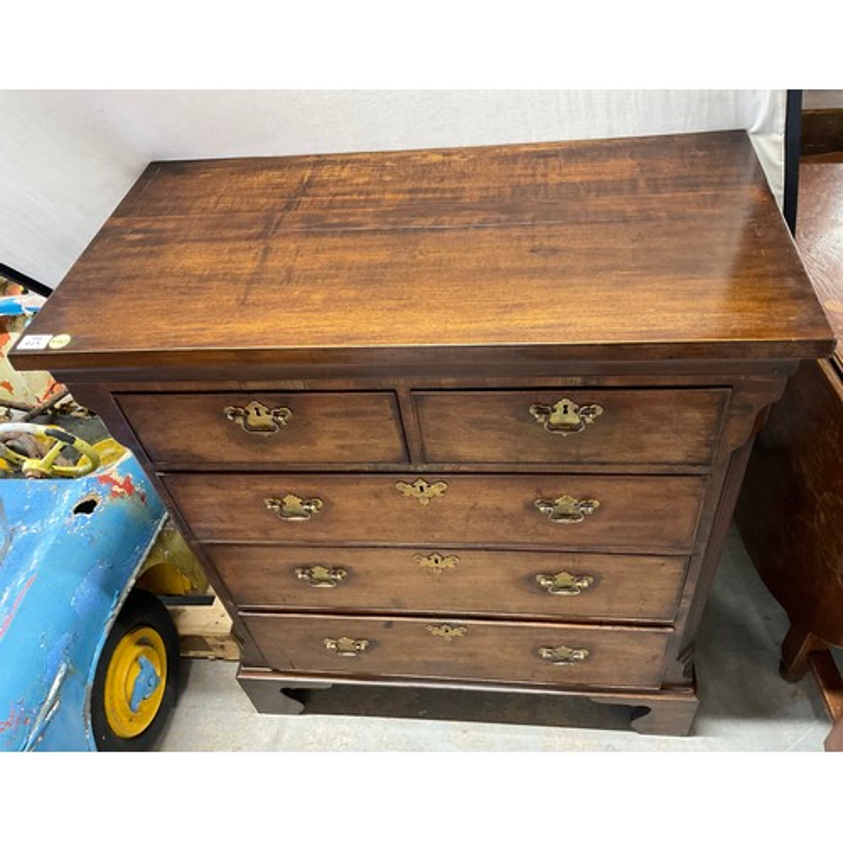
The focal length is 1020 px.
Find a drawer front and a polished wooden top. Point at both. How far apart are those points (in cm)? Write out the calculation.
Drawer front: at (445, 508), depth ≈ 138.0 cm
Polished wooden top: at (445, 260), depth ≈ 127.8 cm
Gap across the image ≈ 31.8 cm
Depth gap = 138.0 − 127.8 = 10.2 cm
Total distance = √(gap across the image² + depth gap²) = √(31.8² + 10.2²) = 33.4 cm
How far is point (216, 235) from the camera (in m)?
1.362
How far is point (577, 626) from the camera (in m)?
1.536
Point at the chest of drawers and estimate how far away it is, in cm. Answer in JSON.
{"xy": [445, 402], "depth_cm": 124.9}
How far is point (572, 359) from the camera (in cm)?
117.7
